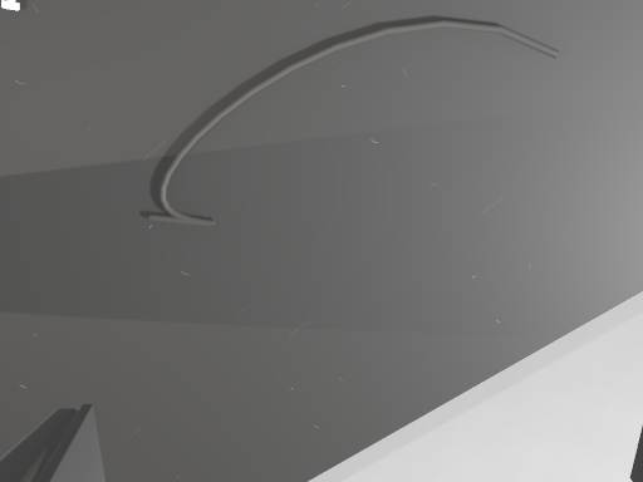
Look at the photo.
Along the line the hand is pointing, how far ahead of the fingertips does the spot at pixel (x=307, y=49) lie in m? Around 0.300 meters
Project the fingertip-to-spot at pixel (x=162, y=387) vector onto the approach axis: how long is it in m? Around 0.298 meters
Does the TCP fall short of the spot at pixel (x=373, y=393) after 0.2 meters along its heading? Yep
